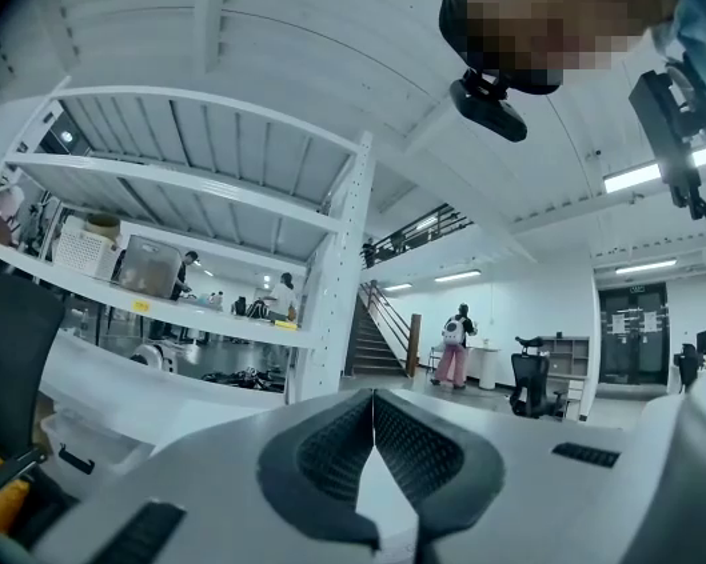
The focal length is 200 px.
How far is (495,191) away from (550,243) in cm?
162.7

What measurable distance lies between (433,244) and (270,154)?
3481 millimetres

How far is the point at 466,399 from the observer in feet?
7.476

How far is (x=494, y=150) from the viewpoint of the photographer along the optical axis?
151.0 cm

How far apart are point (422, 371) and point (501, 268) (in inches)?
110.70

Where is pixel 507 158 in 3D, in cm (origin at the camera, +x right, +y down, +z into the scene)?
(151.5, -128.5, 153.0)

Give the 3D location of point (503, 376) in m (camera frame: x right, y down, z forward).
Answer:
(2.733, 1.720, 2.875)

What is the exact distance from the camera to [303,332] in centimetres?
62.7

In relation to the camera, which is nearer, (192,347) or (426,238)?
(192,347)

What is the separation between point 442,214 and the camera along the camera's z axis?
13.007ft

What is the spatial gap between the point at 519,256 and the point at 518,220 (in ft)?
4.189

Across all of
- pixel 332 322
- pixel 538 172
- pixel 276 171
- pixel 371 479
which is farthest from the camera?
pixel 538 172

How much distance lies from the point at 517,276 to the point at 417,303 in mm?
2564

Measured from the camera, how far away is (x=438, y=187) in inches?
74.32

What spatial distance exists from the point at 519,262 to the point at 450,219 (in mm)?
1652

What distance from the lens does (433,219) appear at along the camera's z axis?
4442 mm

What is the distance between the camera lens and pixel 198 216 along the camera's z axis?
822mm

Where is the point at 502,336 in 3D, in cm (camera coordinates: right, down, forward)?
(280.0, 101.2, 313.0)

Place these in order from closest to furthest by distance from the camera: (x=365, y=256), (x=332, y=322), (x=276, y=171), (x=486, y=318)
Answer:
(x=332, y=322), (x=276, y=171), (x=486, y=318), (x=365, y=256)

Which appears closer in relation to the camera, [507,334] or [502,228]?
[502,228]

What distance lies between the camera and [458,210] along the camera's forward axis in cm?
213.9

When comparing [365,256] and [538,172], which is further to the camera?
[365,256]

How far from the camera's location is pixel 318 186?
116.9 centimetres
